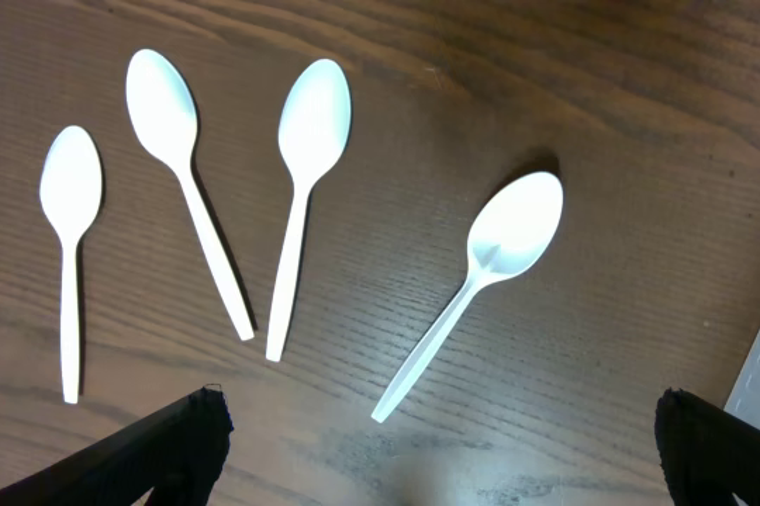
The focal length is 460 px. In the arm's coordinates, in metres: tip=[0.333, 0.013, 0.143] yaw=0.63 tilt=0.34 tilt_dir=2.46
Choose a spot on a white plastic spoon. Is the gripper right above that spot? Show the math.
White plastic spoon: pixel (515, 224)
Going straight down, the gripper lands at: (461, 280)
Offset right in the picture ≈ 0.027 m
Offset up in the picture ≈ 0.031 m
Picture right, in the arm's axes = (cos(yaw), sin(yaw)) = (cos(0.63), sin(0.63)) = (0.808, 0.589)
Picture up, in the arm's axes = (-sin(yaw), cos(yaw)) = (-0.589, 0.808)
Move = offset right · picture right + offset up · picture up = 0.027 · (0.808, 0.589) + 0.031 · (-0.589, 0.808) = (0.004, 0.041) m
New position = tip + move = (0.333, 0.013) + (0.004, 0.041) = (0.337, 0.054) m
Length of the move = √(0.004² + 0.041²) = 0.041 m
Lined up (within 0.02 m)? 0.041 ≥ 0.02, so no
